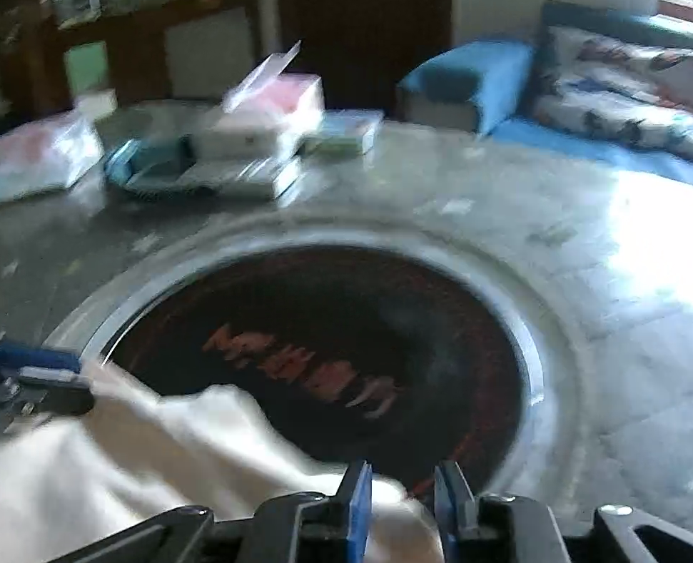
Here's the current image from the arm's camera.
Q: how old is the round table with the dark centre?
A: can't tell from a photo
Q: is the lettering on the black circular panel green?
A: no, it's red
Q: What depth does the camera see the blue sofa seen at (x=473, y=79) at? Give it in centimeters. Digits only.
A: 125.7
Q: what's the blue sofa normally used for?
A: sitting or lounging
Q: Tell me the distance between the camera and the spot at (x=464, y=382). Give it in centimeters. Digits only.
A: 24.8
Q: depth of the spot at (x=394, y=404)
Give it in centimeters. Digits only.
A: 24.1
